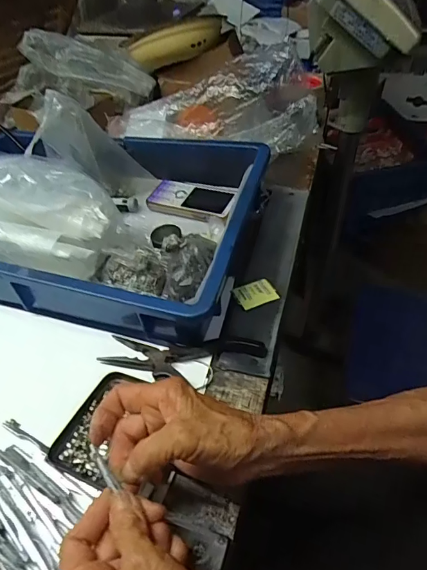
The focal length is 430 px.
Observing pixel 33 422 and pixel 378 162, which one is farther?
pixel 378 162

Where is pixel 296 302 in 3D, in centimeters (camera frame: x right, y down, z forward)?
(28.4, 6.1, 146.3)

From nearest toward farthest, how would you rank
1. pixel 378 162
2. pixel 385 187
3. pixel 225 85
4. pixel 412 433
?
pixel 412 433
pixel 225 85
pixel 385 187
pixel 378 162

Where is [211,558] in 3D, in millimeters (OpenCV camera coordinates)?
(-1, 185, 289)

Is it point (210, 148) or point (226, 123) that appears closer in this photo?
point (210, 148)

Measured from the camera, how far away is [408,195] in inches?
46.78

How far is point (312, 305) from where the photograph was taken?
1.472 m

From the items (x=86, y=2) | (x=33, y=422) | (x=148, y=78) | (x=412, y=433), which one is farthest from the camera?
(x=86, y=2)

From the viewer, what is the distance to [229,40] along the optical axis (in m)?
0.869

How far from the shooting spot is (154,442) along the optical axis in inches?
10.61

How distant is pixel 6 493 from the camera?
1.082 feet

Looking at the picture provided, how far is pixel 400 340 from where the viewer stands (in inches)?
42.13

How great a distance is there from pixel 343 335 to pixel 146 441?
1060 mm

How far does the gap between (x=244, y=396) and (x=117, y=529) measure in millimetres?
172

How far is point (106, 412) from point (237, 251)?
0.282 metres

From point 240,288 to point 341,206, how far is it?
0.842 m

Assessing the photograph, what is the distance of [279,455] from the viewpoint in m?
0.287

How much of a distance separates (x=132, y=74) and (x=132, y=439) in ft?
2.591

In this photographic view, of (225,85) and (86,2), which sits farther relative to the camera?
(86,2)

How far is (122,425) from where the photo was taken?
0.304m

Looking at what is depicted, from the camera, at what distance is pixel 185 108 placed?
2.328 feet

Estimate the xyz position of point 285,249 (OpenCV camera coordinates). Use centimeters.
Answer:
(9.4, -4.6, 55.2)

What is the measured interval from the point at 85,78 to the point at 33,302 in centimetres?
58.3
